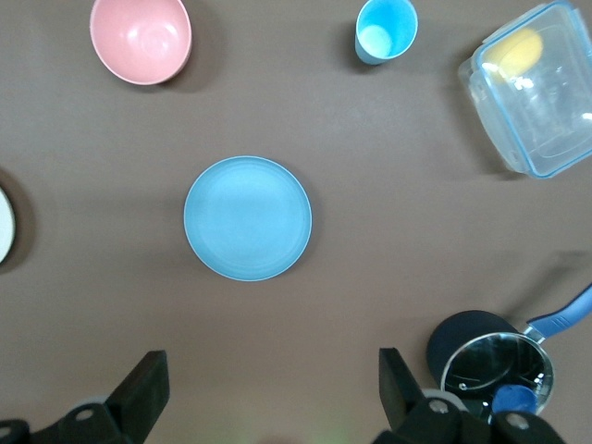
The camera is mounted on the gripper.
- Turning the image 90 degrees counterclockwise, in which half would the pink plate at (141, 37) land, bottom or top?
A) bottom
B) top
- A) bottom
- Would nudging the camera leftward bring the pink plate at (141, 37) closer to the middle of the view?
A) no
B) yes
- B) yes
